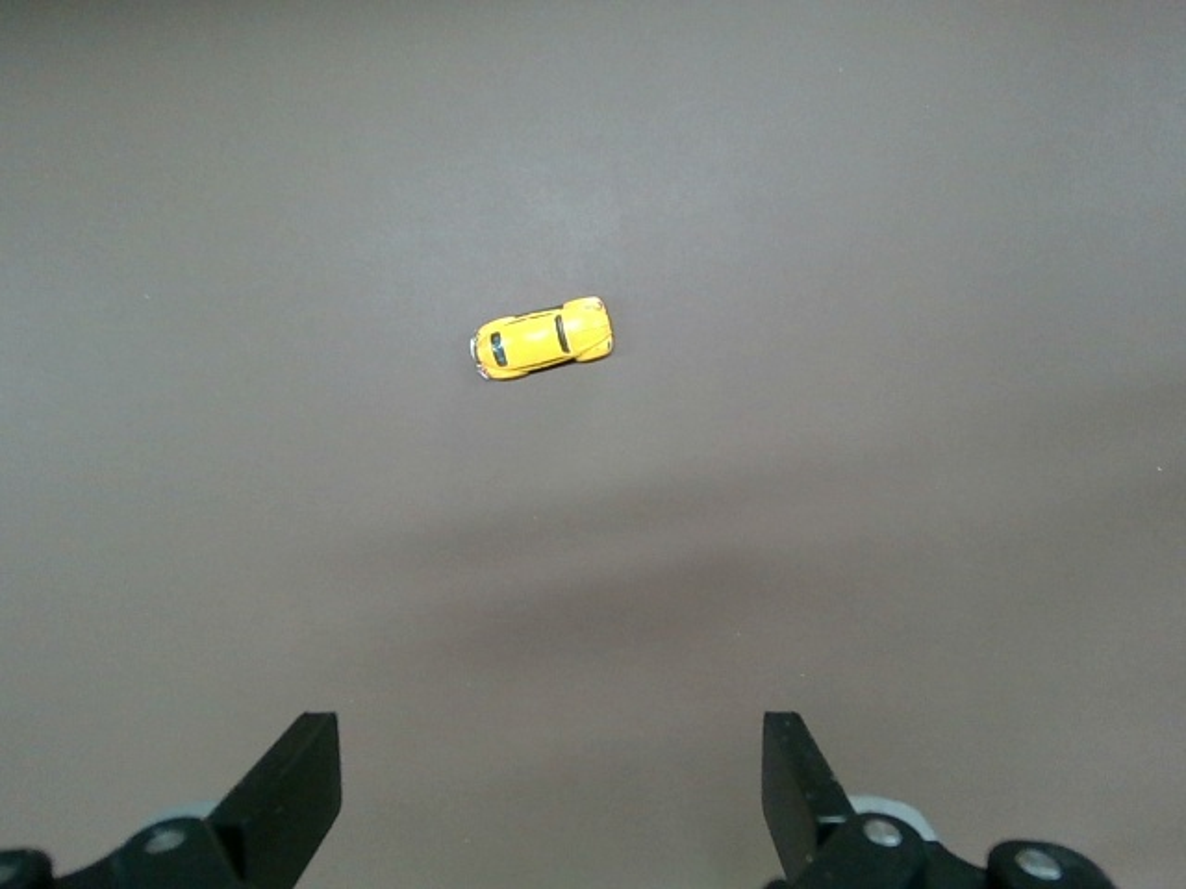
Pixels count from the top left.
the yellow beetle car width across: 0.044 meters
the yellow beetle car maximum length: 0.110 meters
